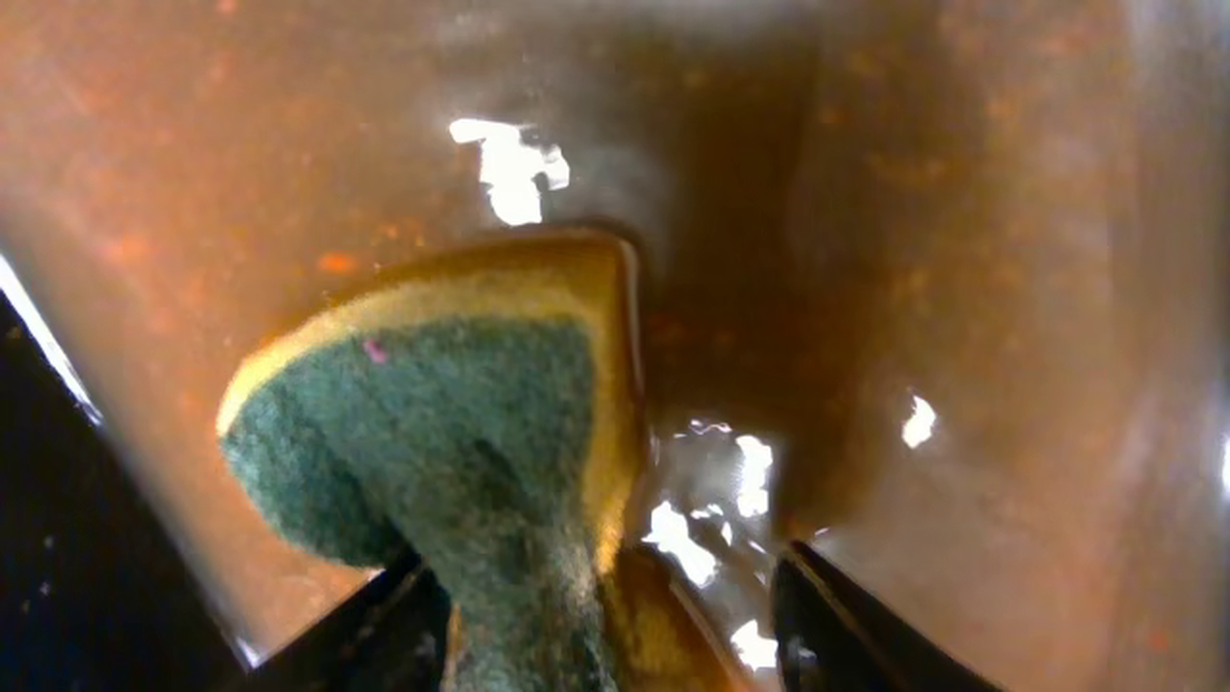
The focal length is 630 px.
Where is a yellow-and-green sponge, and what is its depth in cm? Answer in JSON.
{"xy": [442, 423], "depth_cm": 7.7}
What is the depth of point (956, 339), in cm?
9.0
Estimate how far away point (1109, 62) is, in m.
0.08
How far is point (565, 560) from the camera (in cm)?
8.3
